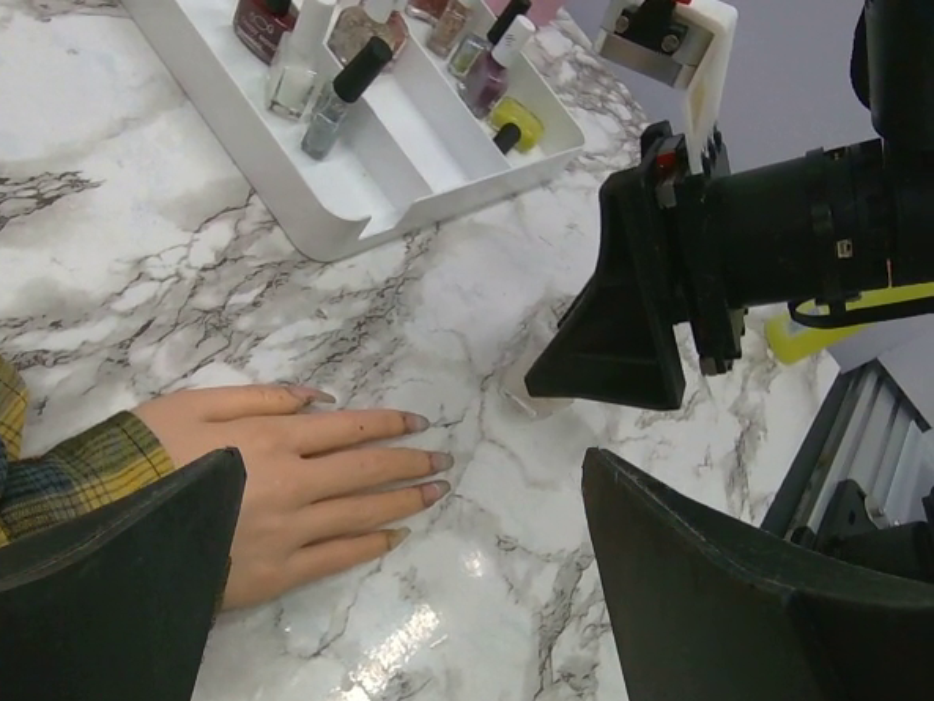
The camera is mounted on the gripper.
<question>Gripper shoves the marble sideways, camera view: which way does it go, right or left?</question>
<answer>Left.</answer>
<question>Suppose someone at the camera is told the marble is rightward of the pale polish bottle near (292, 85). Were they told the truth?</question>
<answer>No.</answer>
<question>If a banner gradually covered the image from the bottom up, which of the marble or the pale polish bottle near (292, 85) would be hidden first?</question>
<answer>The marble.</answer>
